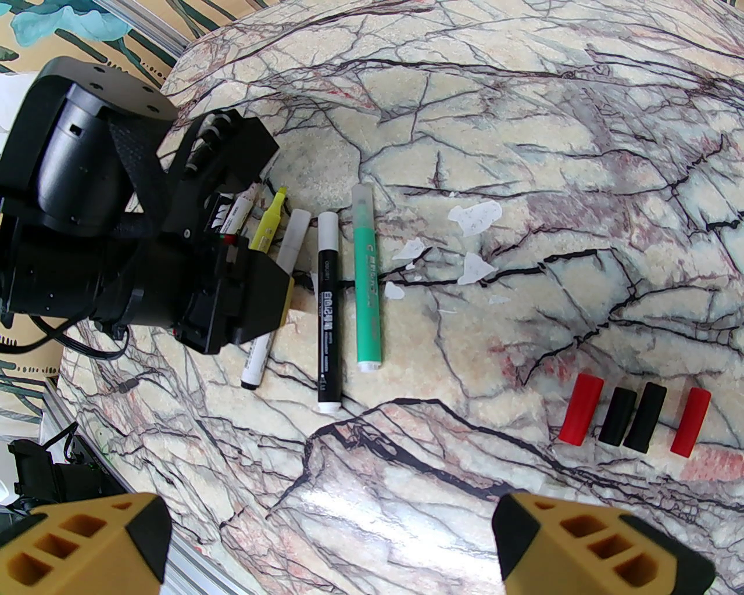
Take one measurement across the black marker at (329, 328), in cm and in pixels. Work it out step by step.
True span: about 14.3 cm
Opposite edges: (329, 211), (329, 412)
Apparent span = 412 - 211 = 201 px
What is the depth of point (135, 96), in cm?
12.4
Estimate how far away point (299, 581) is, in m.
0.235
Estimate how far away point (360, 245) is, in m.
0.263
